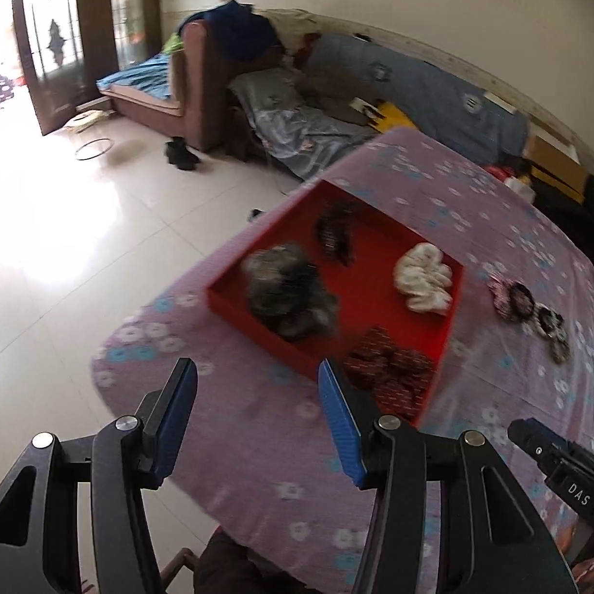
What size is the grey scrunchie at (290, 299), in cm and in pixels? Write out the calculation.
Physical size ≈ 9.0 cm
Opposite edges: (281, 244), (300, 339)
Size in the image = sqrt((300 - 281)^2 + (339 - 244)^2) = 97 px
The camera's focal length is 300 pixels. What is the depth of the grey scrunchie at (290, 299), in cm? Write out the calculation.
Distance = focal length * physical size / size in the image = 300 * 9.0 / 97 = 27.8 cm
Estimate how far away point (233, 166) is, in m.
1.76
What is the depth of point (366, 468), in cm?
6.2
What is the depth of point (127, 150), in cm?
191.3
